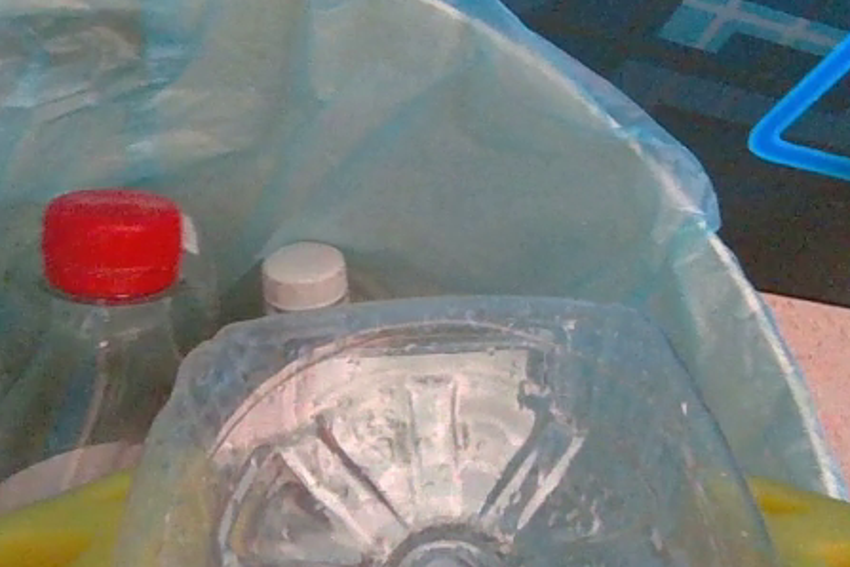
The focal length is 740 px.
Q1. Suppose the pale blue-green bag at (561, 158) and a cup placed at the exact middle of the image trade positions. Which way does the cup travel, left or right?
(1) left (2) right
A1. (2)

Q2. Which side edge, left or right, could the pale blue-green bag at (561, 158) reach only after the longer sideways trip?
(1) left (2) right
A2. (1)

